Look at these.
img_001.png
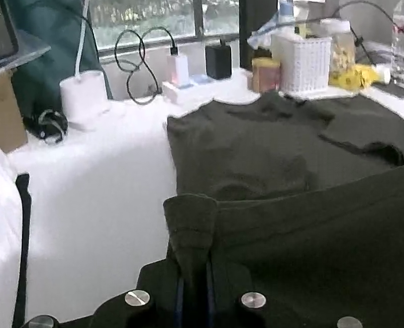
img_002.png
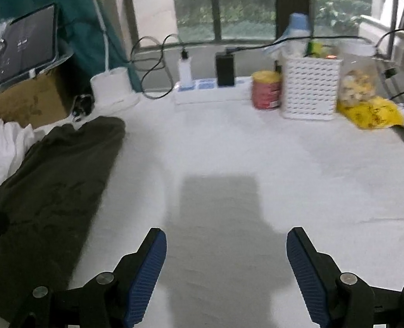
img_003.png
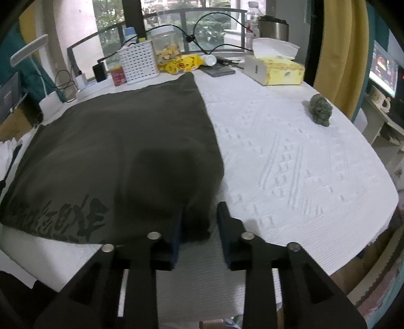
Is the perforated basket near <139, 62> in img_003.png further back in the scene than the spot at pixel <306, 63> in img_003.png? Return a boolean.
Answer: False
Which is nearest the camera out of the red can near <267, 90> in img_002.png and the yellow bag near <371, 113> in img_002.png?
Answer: The yellow bag.
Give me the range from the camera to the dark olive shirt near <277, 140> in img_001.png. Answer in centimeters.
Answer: 43 cm.
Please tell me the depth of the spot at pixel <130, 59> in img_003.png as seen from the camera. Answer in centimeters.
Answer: 31 cm.
